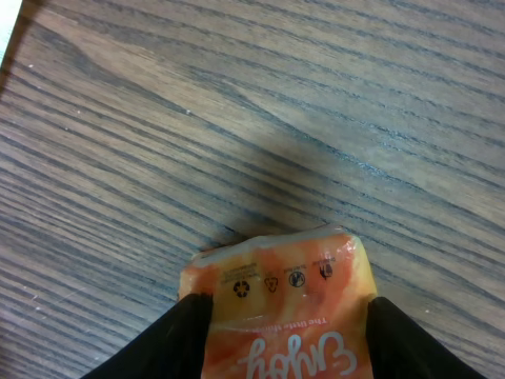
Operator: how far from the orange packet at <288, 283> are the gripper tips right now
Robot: About 0.4 inches.
